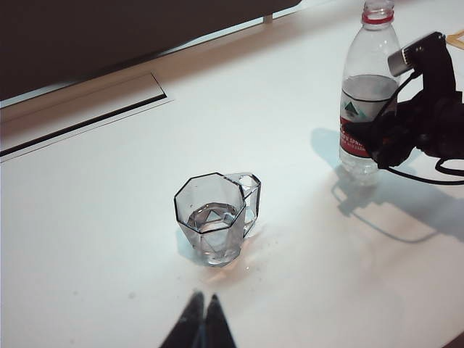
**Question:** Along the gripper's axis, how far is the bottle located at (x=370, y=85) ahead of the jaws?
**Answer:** 31.6 cm

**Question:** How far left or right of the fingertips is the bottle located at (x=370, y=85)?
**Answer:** right by 15.6 cm

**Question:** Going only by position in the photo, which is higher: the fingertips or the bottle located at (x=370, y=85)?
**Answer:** the bottle located at (x=370, y=85)

